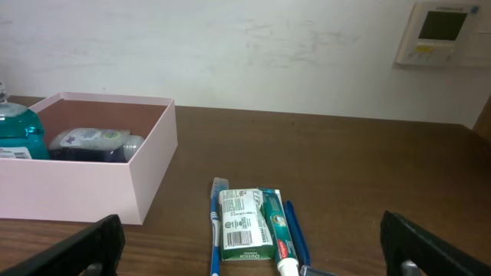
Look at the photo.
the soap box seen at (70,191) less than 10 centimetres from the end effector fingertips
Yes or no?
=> No.
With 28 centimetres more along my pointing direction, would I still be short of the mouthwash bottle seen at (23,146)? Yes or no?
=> No.
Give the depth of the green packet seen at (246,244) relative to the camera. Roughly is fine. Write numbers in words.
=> Twenty-five centimetres.
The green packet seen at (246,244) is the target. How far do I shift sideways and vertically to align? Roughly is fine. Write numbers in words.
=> Zero centimetres right, thirteen centimetres down.
